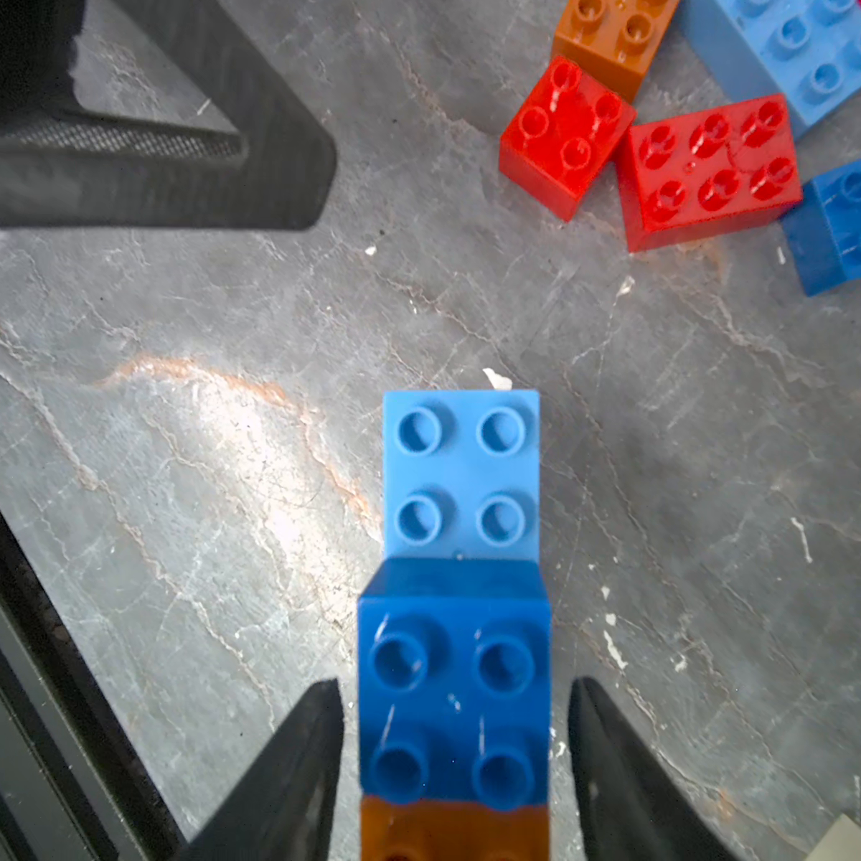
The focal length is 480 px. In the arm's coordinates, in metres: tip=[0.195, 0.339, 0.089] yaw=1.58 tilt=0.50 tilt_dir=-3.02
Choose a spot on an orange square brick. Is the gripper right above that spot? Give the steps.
Orange square brick: at (425, 829)
Spot straight below the gripper: (455, 704)
Gap right in the image: about -0.004 m
Gap up in the image: about -0.013 m
Image right, in the arm's axes = (cos(yaw), sin(yaw)) = (cos(1.58), sin(1.58)) = (-0.009, 1.000)
Image up, in the arm's axes = (-sin(yaw), cos(yaw)) = (-1.000, -0.009)
Move = gap right * image right + gap up * image up = -0.004 * (-0.009, 1.000) + (-0.013) * (-1.000, -0.009) = (0.013, -0.004) m
Target = tip + move = (0.195, 0.339) + (0.013, -0.004) = (0.208, 0.335) m
Length of the move = sqrt(0.013^2 + (-0.004)^2) = 0.014 m
Lined up (within 0.02 m)? 0.014 < 0.02, so yes
